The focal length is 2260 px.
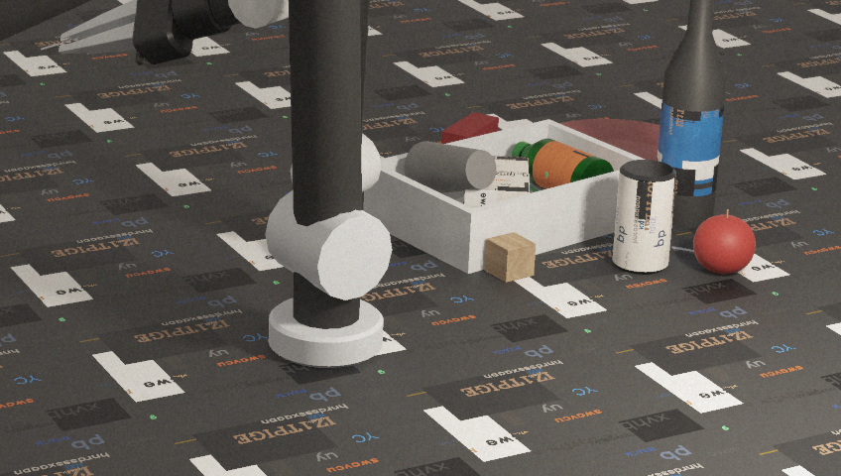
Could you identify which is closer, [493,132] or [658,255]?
[658,255]

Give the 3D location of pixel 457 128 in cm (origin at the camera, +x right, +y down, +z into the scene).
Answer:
(4.8, -14.2, 291.3)

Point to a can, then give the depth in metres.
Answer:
[644,216], 2.607 metres

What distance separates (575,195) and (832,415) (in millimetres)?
503

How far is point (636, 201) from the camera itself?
102.48 inches

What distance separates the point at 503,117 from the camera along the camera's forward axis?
314.0 cm

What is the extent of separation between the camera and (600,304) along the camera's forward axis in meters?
2.55

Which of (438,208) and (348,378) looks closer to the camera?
(348,378)

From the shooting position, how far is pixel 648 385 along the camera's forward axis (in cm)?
236.2

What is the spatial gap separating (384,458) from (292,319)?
26.4 centimetres

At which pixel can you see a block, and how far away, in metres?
(510, 257), 2.589 metres

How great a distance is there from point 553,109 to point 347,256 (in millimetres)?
911

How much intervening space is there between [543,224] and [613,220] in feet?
0.38

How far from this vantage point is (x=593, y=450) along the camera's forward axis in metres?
2.22

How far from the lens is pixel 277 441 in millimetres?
2209

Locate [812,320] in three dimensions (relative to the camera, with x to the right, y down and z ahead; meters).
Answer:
(0.441, 0.093, 2.534)

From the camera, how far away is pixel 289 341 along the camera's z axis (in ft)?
7.76

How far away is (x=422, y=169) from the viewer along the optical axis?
2.71m

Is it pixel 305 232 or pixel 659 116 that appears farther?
pixel 659 116
